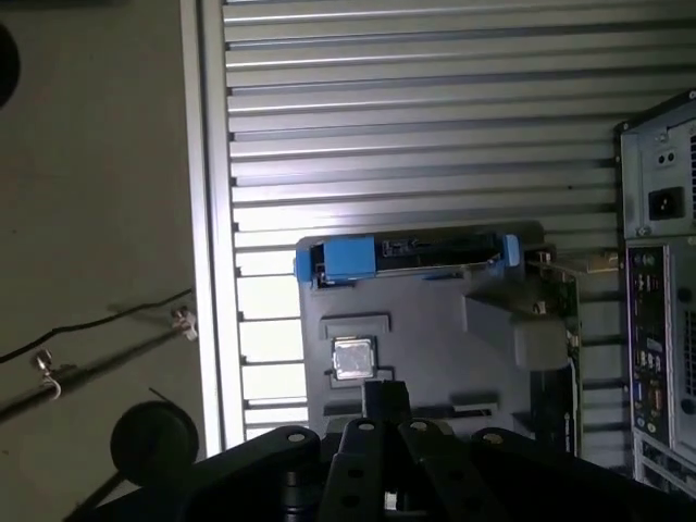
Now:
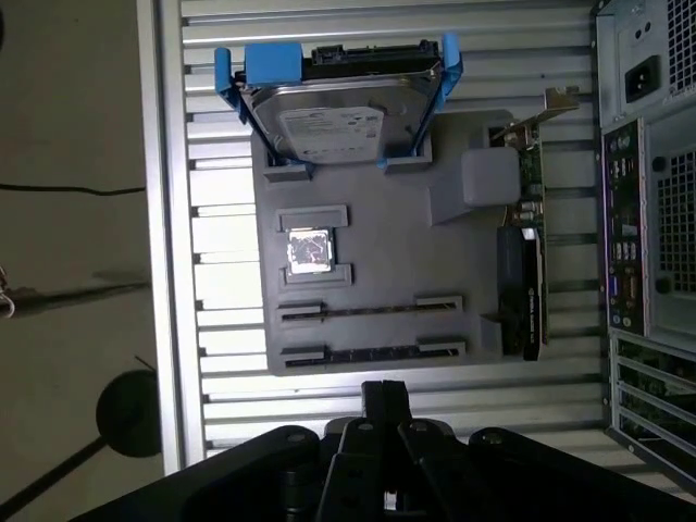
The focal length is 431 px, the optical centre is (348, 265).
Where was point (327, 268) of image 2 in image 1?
[370, 374]
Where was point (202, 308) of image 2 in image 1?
[249, 406]
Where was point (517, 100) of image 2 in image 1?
[546, 209]
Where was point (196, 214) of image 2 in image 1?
[242, 319]
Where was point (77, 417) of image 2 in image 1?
[93, 447]
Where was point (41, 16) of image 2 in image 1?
[57, 55]
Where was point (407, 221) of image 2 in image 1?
[443, 327]
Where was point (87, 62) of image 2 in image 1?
[101, 99]
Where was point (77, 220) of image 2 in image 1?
[92, 254]
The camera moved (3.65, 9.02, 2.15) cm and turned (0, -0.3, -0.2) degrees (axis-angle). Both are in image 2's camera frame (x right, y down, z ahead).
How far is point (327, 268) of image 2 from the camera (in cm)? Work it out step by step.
Match in image 1: (370, 374)
Lens distortion: small
With the camera's turn undone = (370, 374) rotated by (0, 0.3, 0.2) degrees = (372, 374)
Disparity in y = 374 - 268 = 106 px
Pixels from centre = 374 - 265 = 109 px
Depth = (focal length · move down - pixels from centre · move ahead) / disparity = (431 · 9.02 - 109 · 2.15) / 106 = (3887.62 - 234.35) / 106 = 3653.27 / 106 = 34.5 cm
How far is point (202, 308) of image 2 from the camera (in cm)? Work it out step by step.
Match in image 1: (249, 406)
Lens distortion: small
With the camera's turn undone = (249, 406) rotated by (0, 0.3, 0.2) degrees = (251, 405)
Disparity in y = 405 - 308 = 97 px
Pixels from centre = 405 - 265 = 140 px
Depth = (focal length · move down - pixels from centre · move ahead) / disparity = (431 · 9.02 - 140 · 2.15) / 97 = (3887.62 - 301) / 97 = 3586.62 / 97 = 37.0 cm
